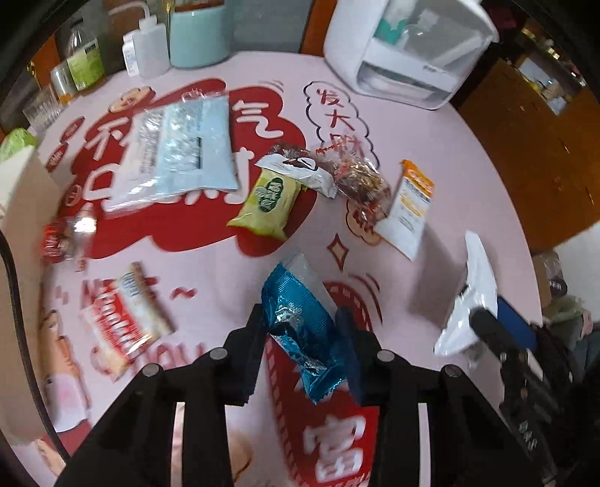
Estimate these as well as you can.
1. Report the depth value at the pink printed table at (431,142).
31.2cm
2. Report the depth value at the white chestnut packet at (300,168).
21.3cm
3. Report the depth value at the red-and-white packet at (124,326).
13.5cm
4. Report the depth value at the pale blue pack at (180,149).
18.5cm
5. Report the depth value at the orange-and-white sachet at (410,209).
21.7cm
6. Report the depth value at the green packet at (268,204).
19.1cm
